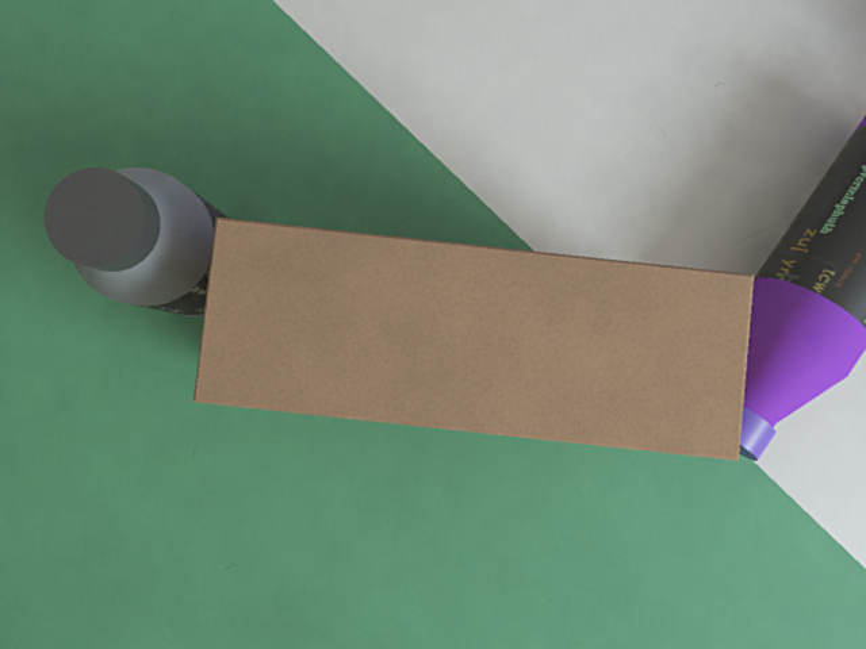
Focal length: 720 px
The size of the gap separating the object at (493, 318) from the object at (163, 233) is 0.012 m.
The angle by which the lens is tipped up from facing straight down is 3°.
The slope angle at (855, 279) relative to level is 4°.
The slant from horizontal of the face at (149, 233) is 90°.
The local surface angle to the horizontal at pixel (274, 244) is 0°.
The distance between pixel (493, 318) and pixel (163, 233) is 0.109 m.
